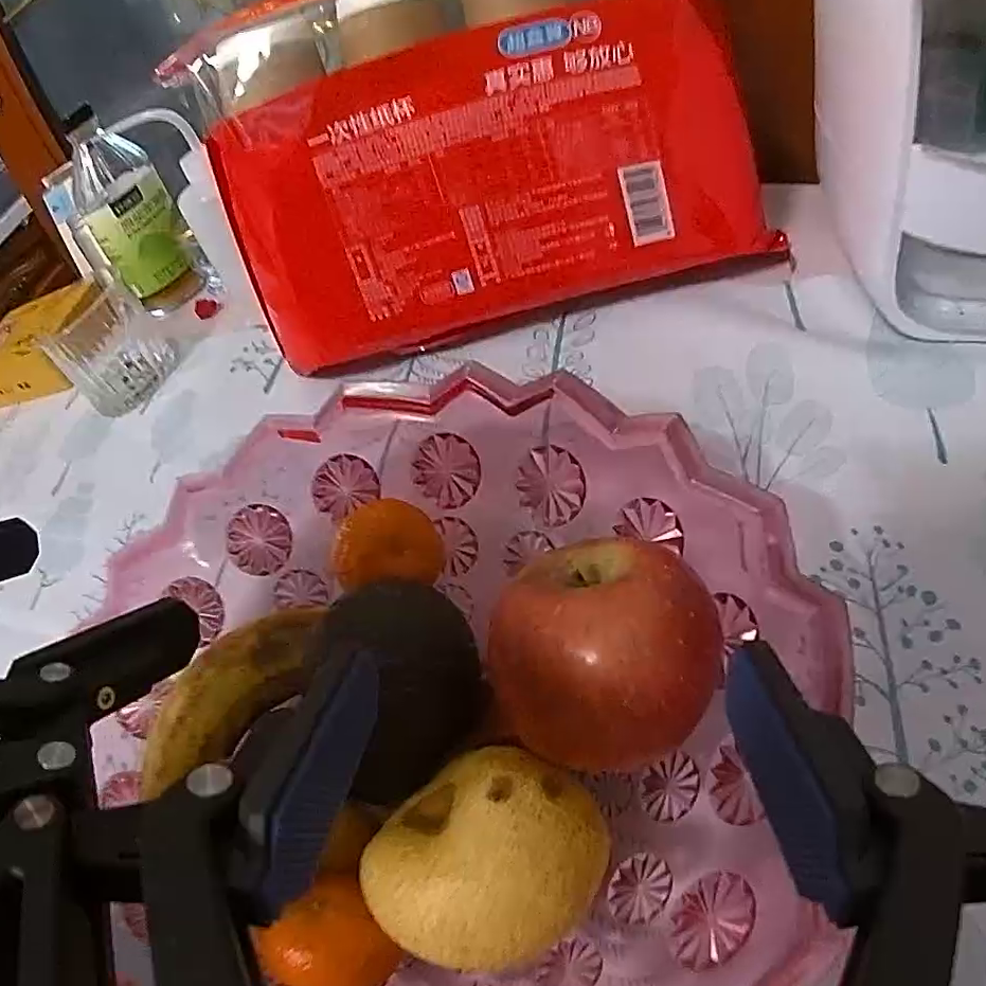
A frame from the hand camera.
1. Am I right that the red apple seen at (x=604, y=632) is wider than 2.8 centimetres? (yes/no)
Yes.
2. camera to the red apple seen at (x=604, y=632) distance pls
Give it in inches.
6.1 inches.
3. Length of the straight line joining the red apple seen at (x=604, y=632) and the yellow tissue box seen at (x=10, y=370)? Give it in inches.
23.7 inches.
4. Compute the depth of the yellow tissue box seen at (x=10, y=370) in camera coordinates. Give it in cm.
43.6 centimetres.
